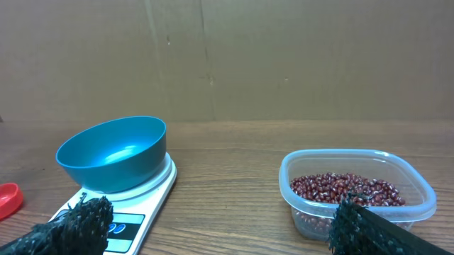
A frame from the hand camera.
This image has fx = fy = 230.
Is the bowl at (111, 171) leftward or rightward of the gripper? left
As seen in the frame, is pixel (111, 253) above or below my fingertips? below
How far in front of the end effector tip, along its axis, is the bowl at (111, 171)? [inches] 7.2
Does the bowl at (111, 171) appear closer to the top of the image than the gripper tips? yes
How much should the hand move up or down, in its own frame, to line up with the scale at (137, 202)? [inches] down: 6.9
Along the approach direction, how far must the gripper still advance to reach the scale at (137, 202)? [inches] 7.6
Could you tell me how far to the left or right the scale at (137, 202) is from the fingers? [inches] left: 5.2
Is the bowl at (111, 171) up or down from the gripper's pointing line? down
